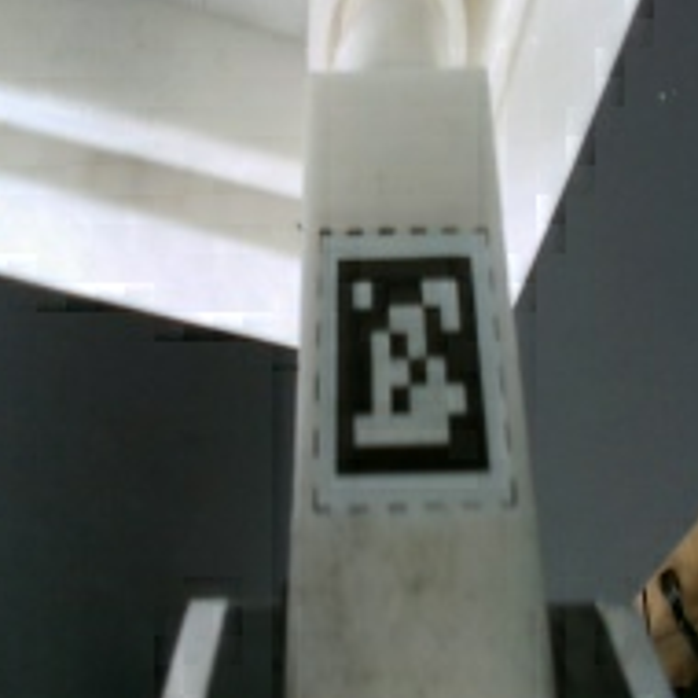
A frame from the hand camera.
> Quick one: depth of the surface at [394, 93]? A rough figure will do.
I'd say 9 cm.
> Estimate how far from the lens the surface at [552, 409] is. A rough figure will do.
The depth is 23 cm.
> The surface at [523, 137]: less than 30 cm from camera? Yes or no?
Yes
